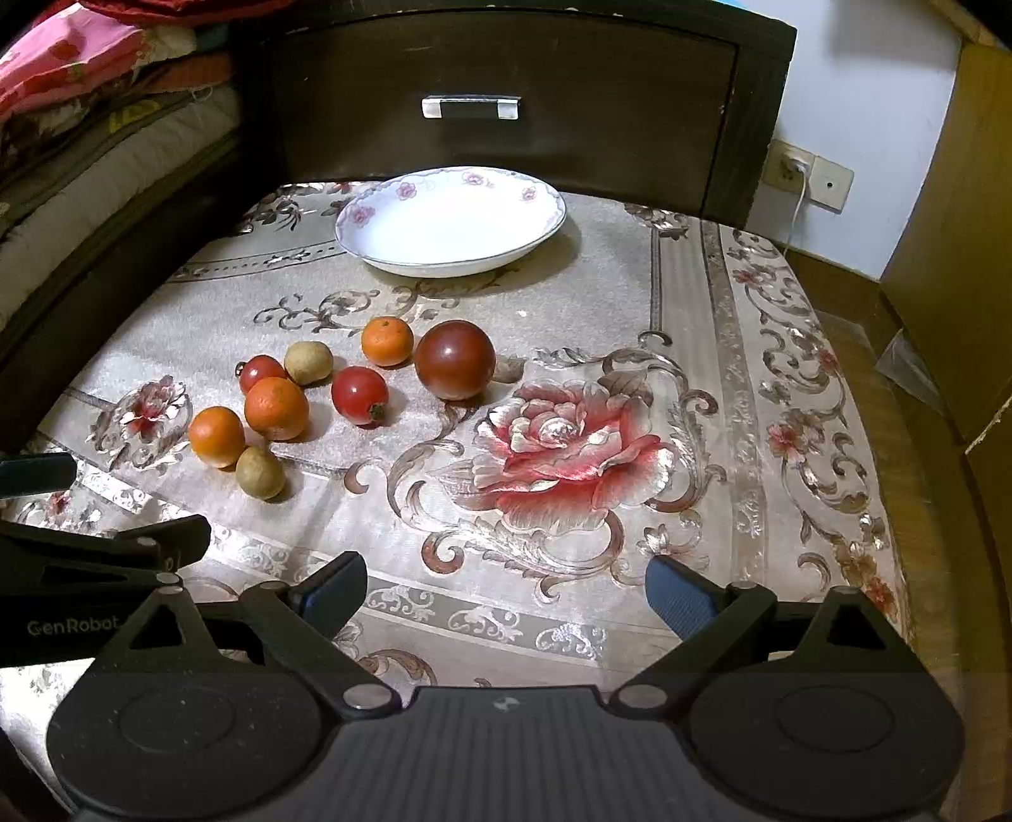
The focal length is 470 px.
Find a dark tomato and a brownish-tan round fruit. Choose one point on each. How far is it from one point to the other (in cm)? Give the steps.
Dark tomato: pixel (360, 395), depth ≈ 22.7 cm
Brownish-tan round fruit: pixel (455, 358), depth ≈ 22.5 cm
Difference across the image ≈ 5.1 cm
Depth difference = 22.7 - 22.5 = 0.2 cm
Total distance = √(difference across the image² + depth difference²) = √(5.1² + 0.2²) = 5.1 cm
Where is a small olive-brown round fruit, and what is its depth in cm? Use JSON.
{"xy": [258, 469], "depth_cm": 19.8}
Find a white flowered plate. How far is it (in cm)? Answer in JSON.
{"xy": [458, 220], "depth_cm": 36.3}
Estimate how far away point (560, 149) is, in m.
0.367
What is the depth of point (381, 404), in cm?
23.1
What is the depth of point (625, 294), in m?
0.309
